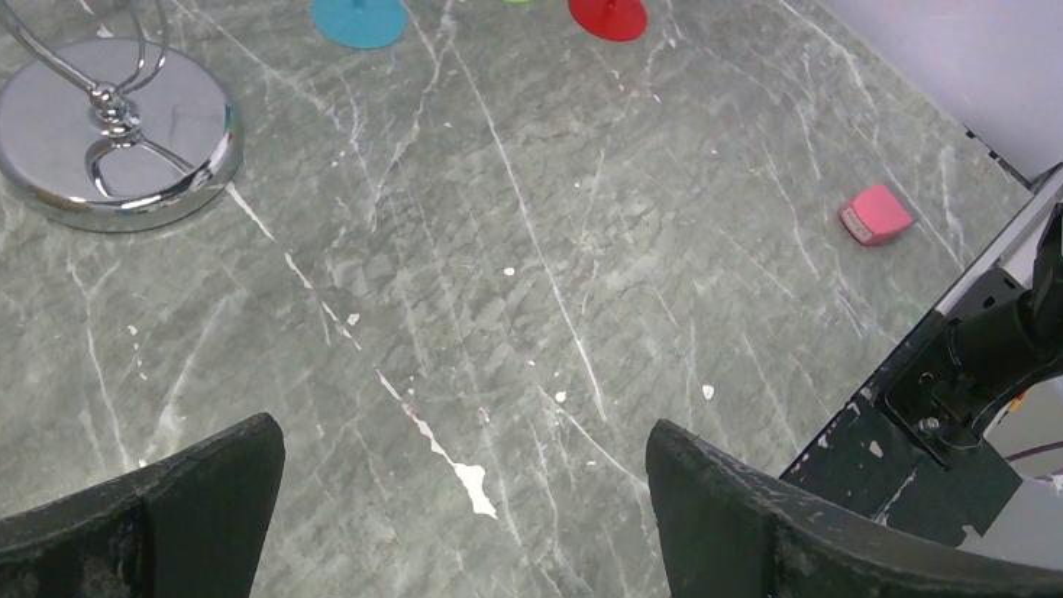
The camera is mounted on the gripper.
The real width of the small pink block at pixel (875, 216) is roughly 5.2 centimeters.
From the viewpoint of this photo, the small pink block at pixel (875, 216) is 50.3 centimeters away.
